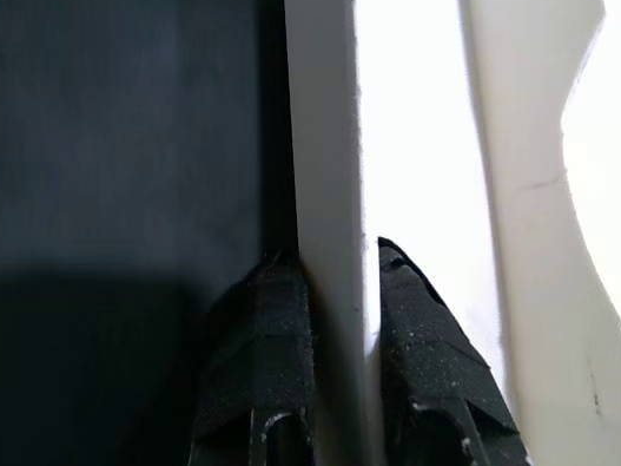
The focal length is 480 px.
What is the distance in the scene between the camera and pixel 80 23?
99 millimetres

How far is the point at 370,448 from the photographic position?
7.2cm

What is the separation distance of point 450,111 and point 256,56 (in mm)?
69

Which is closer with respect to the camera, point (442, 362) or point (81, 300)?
point (442, 362)

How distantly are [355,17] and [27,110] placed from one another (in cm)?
6.8

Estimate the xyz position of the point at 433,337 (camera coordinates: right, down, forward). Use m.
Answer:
(0.016, 0.014, 0.065)

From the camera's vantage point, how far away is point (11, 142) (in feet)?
0.296

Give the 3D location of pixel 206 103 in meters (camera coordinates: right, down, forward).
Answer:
(-0.025, -0.031, 0.111)

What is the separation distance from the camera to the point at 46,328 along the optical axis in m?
0.089

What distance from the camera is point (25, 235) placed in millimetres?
89

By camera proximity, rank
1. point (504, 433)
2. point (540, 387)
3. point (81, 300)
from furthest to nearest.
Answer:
point (540, 387) → point (81, 300) → point (504, 433)

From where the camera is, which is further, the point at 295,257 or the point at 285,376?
the point at 295,257

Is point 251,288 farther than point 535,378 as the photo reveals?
No

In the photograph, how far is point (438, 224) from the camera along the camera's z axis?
0.469ft

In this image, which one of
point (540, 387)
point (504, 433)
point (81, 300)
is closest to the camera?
point (504, 433)

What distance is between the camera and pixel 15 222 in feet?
0.291

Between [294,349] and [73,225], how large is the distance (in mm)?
57

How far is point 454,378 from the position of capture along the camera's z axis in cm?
6.3

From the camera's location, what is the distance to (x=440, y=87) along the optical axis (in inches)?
6.03

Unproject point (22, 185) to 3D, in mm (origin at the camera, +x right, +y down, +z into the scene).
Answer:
(-56, -9, 90)

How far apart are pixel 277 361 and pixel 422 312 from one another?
2.1 cm

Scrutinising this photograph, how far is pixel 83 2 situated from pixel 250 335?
3.29 inches

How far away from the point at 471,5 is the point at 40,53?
13.4 centimetres
